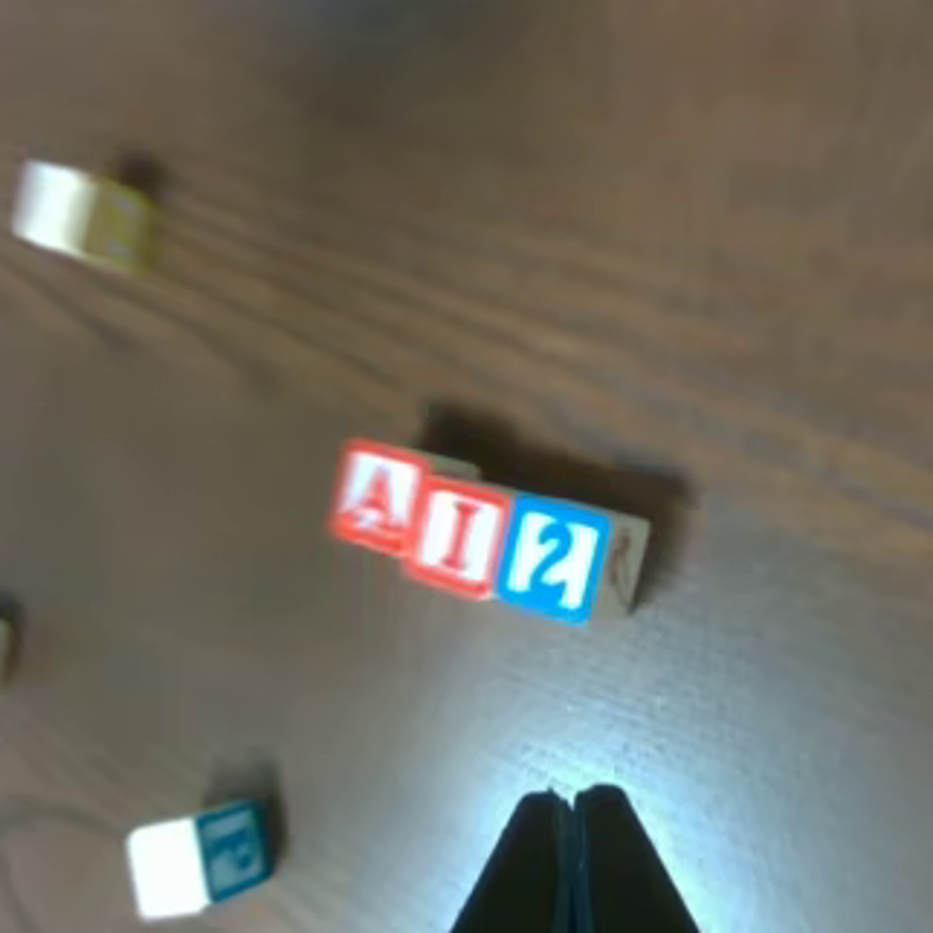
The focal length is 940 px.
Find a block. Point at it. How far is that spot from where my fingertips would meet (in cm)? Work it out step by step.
Where the fingertips would meet: at (557, 862), depth ≈ 9.5 cm
Block: at (198, 856), depth ≈ 30.8 cm
Ahead = object depth − fingertip depth = 30.8 − 9.5 = 21.3 cm
Right of the fingertips ≈ -11.8 cm
Down from the fingertips ≈ 7.7 cm
Distance = √(ahead² + right² + down²) = √(21.3² + (-11.8)² + 7.7²) = 25.5 cm
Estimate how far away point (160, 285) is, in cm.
37.0
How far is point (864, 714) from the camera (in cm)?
24.5
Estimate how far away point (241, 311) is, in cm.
35.0
